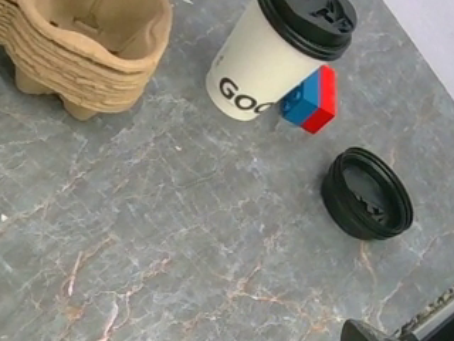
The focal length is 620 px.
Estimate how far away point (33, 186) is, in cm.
42.7
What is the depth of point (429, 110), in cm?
74.4
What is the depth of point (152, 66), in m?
0.41
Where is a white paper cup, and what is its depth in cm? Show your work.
Pixel: (290, 34)
Edge pixels: (236, 23), (315, 67)
Size in pixels = sqrt((315 - 236)^2 + (67 - 23)^2) = 90 px
Real size ≈ 7.4 cm
Depth = focal length * real size / size in pixels = 620 * 7.4 / 90 = 51.0 cm
